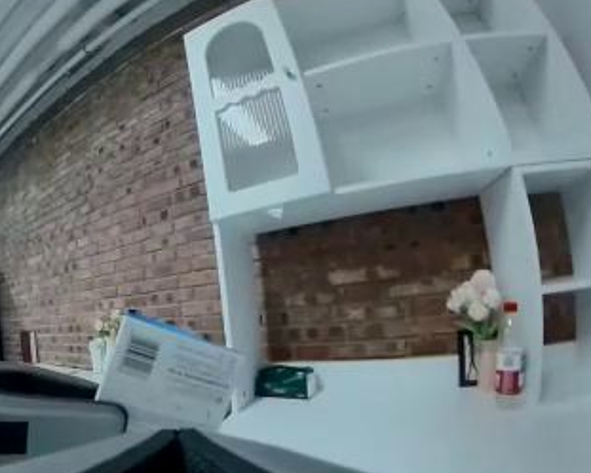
Estimate the camera's range to the spot at pixel column 86, row 122.
Answer: 1322 millimeters
Can you tell me whether the spot at pixel column 187, row 227 or the spot at pixel column 297, row 200 is closer to the camera?
Answer: the spot at pixel column 297, row 200
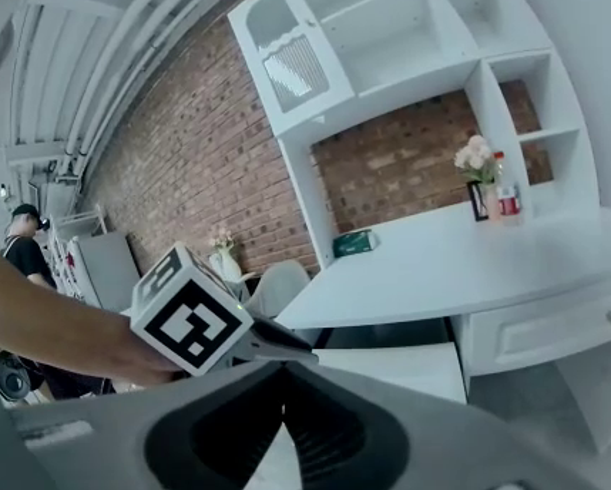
Estimate the camera's range to the spot at pixel column 429, row 322.
Answer: 603 millimeters
Can you tell me whether the spot at pixel column 389, row 292 or the spot at pixel column 150, row 87 is closer to the camera?
Answer: the spot at pixel column 389, row 292
